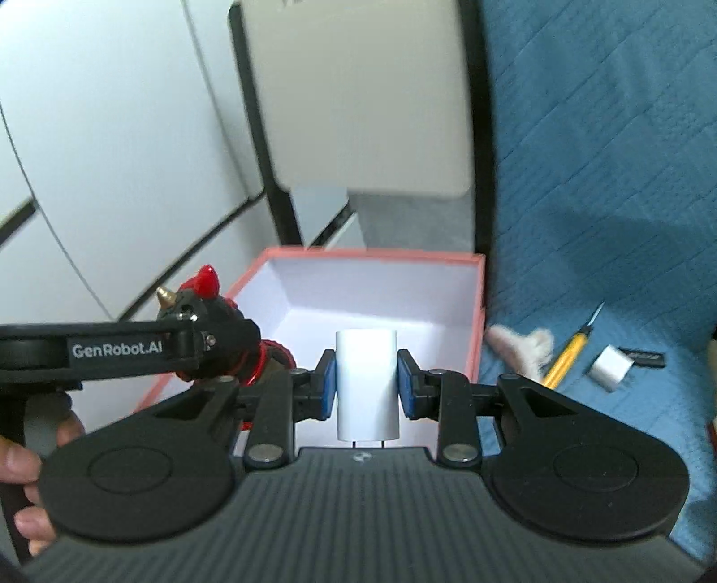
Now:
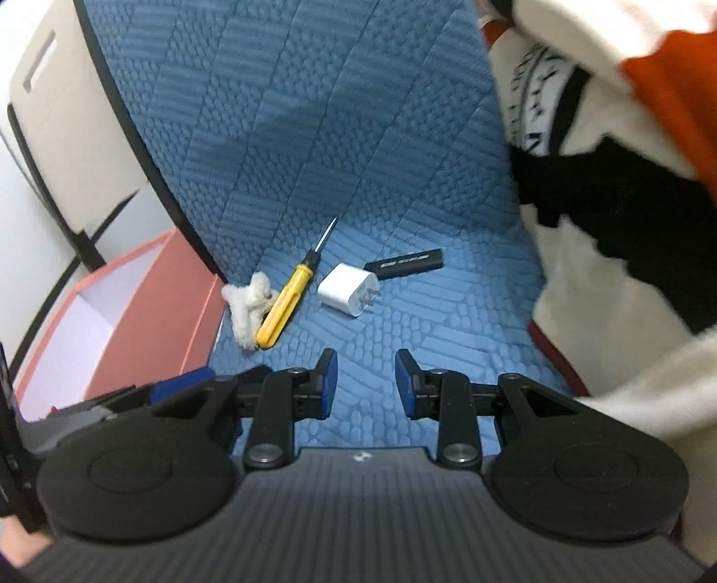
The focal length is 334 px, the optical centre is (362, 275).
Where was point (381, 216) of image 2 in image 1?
[637, 315]
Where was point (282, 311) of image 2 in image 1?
[558, 368]
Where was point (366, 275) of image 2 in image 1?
[630, 361]
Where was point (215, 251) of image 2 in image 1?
[503, 292]
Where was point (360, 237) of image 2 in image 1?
[615, 323]
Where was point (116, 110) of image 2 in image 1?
[474, 110]
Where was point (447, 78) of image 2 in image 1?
out of view
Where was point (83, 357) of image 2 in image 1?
hidden
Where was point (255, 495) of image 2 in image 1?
on the gripper
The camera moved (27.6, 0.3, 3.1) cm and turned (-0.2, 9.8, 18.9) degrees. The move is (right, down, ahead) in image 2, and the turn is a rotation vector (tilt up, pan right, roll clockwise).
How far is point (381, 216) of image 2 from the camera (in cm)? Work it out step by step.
In image 1: (637, 315)
Lens distortion: too large to triangulate
Estimated depth ≈ 34.7 cm
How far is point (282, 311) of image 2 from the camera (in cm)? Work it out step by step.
In image 1: (558, 368)
Lens distortion: too large to triangulate
Estimated depth ≈ 33.0 cm
